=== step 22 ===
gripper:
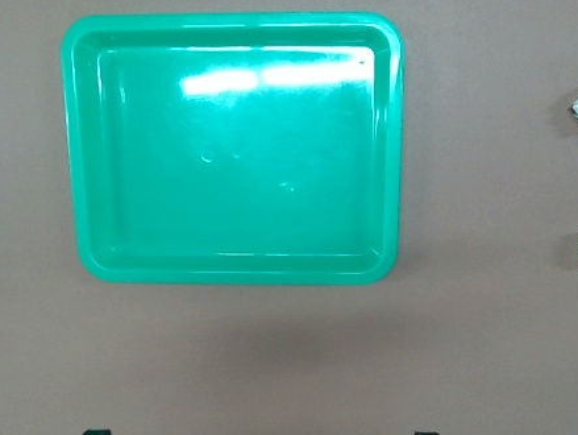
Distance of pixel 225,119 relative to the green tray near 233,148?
3.0 centimeters
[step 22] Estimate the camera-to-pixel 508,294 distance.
54.1 centimeters
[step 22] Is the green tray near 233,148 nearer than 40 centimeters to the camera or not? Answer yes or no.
no
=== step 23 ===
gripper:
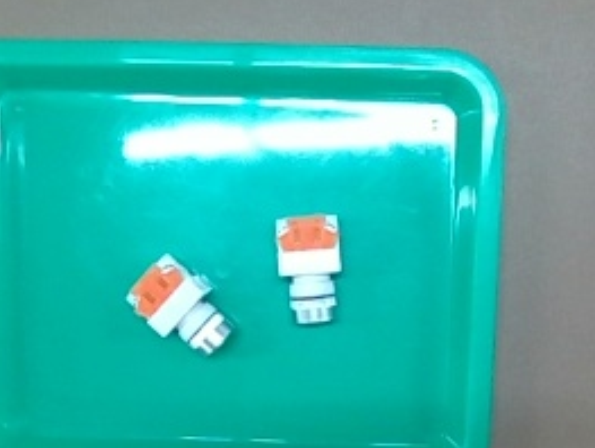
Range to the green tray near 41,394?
55.5 centimeters
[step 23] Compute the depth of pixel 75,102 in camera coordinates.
55.9 centimeters
